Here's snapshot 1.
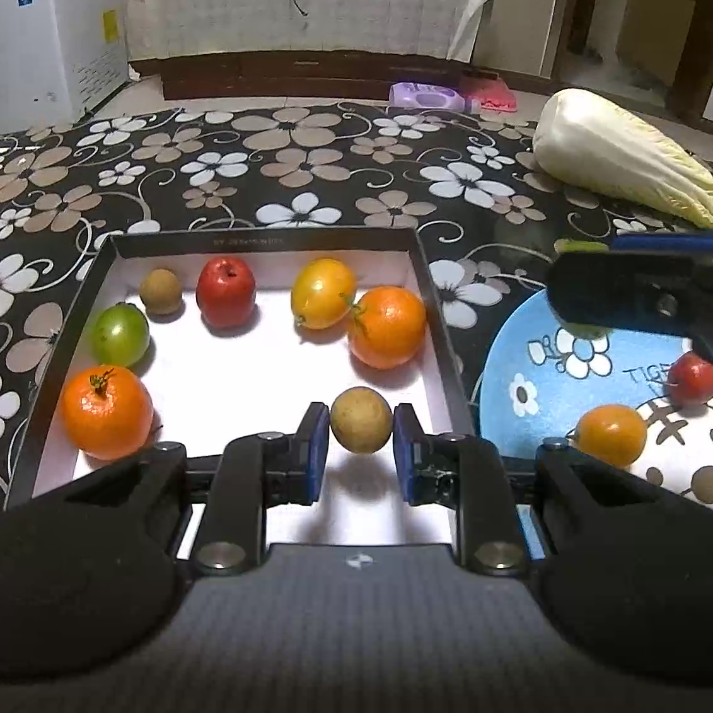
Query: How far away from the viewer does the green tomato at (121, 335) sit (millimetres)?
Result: about 207 millimetres
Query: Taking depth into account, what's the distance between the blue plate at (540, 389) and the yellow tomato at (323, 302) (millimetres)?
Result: about 116 millimetres
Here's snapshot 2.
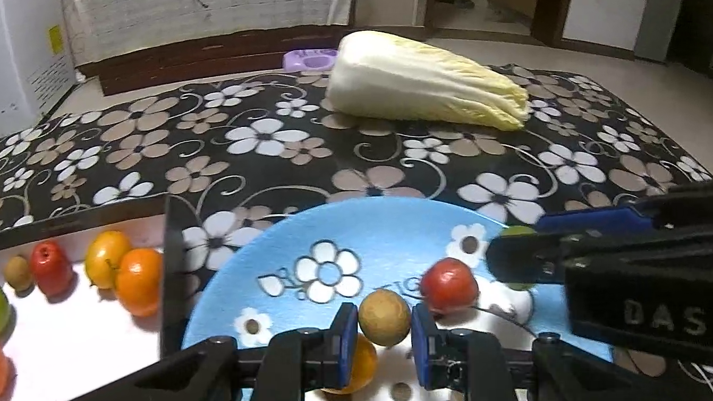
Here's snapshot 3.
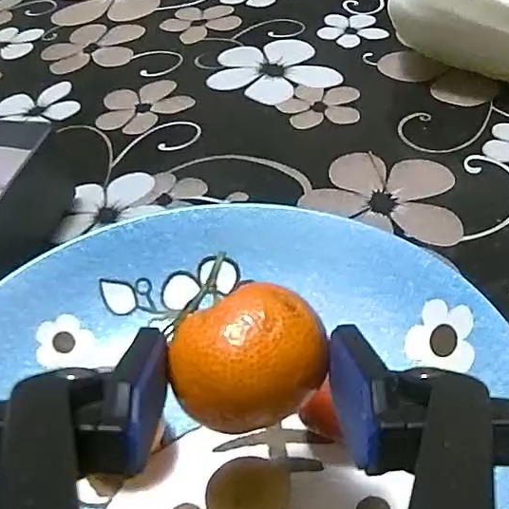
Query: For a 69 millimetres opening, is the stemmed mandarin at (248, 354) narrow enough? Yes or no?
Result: yes
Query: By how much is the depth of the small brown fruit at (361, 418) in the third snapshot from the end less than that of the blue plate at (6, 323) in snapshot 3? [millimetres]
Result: 100 millimetres
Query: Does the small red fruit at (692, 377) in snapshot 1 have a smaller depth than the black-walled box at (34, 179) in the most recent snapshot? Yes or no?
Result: yes
